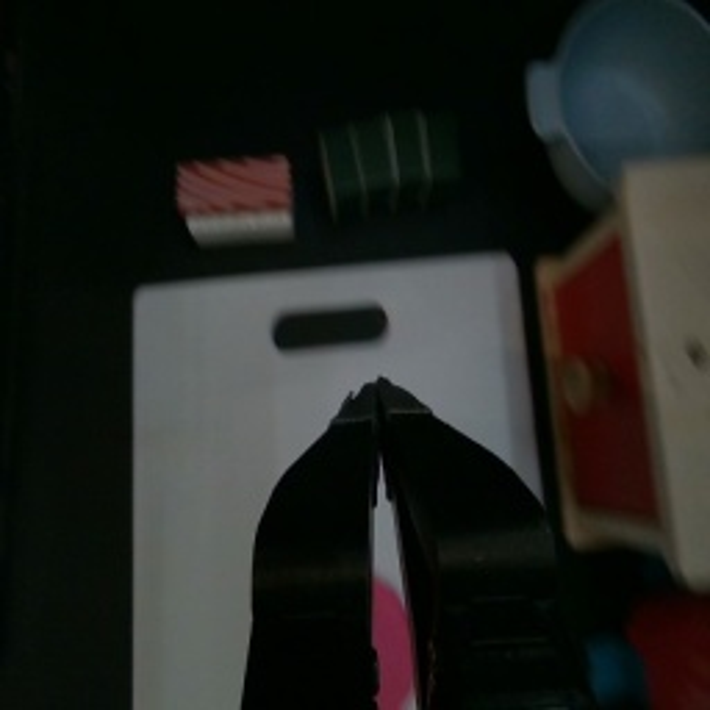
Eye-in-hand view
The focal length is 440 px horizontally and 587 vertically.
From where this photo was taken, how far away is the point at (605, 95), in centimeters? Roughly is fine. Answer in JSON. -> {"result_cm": 33}
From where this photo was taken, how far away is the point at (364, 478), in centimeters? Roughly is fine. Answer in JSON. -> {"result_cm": 9}
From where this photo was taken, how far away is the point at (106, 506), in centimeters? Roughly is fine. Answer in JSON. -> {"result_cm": 28}
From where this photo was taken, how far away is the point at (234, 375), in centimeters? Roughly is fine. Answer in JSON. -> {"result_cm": 29}
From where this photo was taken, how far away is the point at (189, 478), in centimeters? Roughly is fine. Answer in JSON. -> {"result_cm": 29}
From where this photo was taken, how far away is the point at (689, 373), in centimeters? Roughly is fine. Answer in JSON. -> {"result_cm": 20}
